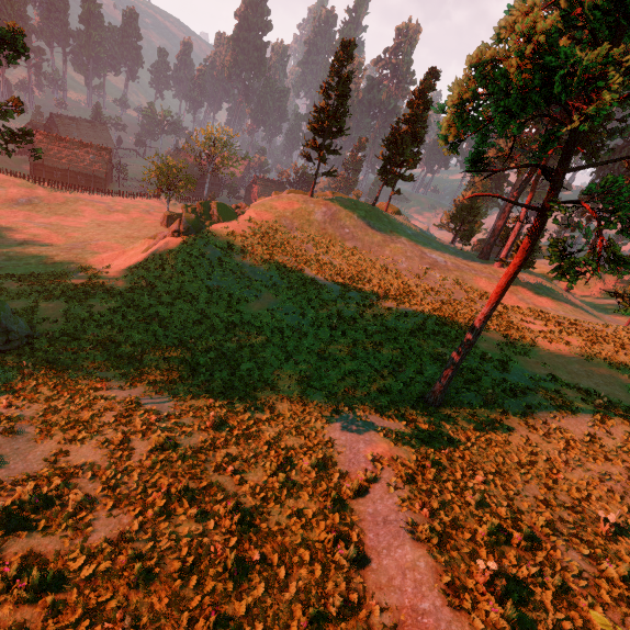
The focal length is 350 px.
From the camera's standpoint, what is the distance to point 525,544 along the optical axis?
1022 centimetres

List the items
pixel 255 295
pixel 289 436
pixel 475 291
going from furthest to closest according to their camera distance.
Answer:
pixel 475 291
pixel 255 295
pixel 289 436

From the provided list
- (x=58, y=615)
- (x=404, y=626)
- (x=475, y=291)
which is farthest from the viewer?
(x=475, y=291)

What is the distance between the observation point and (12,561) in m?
7.63

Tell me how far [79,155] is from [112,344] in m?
63.8

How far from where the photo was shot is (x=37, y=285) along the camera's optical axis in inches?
1105

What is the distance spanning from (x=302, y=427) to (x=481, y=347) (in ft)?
46.1

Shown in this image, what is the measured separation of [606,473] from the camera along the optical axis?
48.1 feet

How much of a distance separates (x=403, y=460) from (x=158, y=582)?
881 cm

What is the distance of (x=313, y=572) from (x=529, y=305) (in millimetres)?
34337

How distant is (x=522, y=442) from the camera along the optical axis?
16290 millimetres

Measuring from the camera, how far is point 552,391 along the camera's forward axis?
1955 centimetres

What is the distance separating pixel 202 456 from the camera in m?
12.7

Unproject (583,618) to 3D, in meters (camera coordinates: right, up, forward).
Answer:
(6.18, -6.99, 8.60)

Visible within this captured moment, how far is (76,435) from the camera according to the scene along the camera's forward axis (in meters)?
13.0

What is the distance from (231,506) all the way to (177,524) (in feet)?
5.30

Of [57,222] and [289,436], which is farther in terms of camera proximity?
[57,222]

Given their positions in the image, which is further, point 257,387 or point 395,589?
point 257,387

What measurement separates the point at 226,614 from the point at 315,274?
2602 centimetres

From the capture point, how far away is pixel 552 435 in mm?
16688

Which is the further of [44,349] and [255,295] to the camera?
[255,295]

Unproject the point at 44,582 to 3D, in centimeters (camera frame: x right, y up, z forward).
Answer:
(-562, -552, 724)

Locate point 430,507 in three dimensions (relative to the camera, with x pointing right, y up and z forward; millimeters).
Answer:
(3495, -5836, 11022)
